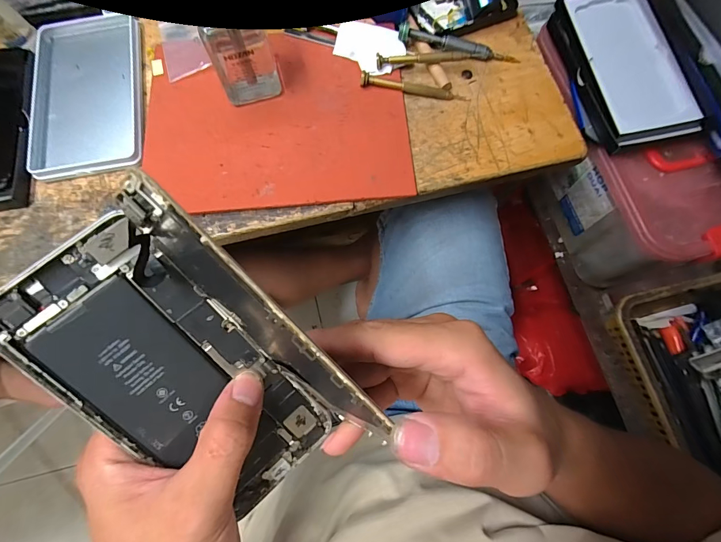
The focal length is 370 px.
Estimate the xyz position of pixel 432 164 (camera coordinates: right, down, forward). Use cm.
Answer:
(6.7, -10.0, 34.7)

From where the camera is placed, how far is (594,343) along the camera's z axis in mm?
480

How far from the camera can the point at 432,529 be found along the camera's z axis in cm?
25.1

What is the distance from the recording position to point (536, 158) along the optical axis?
1.130ft

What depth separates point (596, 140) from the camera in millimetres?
371

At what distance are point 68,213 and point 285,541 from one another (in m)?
0.34

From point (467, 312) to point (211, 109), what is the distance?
1.119 feet

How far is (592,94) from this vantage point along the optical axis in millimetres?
364

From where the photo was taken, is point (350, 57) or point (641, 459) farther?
point (350, 57)

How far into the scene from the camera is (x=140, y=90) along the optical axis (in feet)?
1.20

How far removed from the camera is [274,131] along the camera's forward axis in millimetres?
355

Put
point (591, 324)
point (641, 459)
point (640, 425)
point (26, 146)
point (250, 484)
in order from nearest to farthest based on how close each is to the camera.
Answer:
point (250, 484) → point (641, 459) → point (26, 146) → point (640, 425) → point (591, 324)

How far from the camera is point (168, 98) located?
0.36m

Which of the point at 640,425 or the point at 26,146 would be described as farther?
the point at 640,425

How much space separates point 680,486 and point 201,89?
52.2cm

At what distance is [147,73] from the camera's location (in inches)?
14.84

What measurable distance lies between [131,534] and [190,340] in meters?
0.08

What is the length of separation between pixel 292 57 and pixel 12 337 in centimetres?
34.0

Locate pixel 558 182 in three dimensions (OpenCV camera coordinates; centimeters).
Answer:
(25.5, -11.4, 47.6)

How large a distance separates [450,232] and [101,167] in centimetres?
36.5

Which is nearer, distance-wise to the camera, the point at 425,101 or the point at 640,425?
the point at 425,101

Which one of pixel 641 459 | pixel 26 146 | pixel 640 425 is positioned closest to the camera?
pixel 641 459

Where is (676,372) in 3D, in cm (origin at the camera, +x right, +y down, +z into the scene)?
(33.6, 10.7, 39.2)
